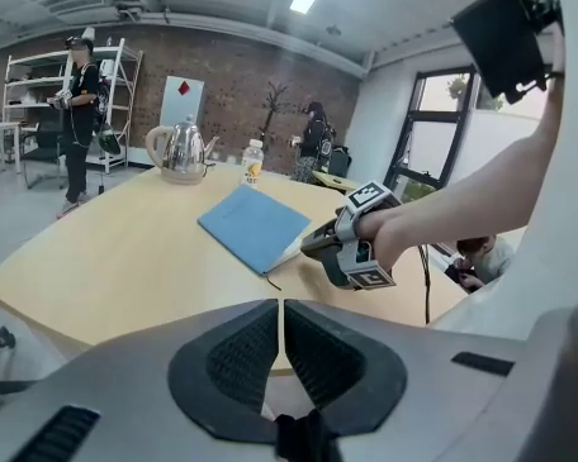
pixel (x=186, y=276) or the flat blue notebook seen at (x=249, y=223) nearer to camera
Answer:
pixel (x=186, y=276)
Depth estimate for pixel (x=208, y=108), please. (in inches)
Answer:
101.1 in
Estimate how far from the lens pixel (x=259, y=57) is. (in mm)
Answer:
2339 mm
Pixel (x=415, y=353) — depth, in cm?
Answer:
5.8 cm
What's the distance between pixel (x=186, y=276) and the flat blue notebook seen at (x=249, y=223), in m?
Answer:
0.161 m
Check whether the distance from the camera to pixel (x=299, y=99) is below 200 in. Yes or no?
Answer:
yes
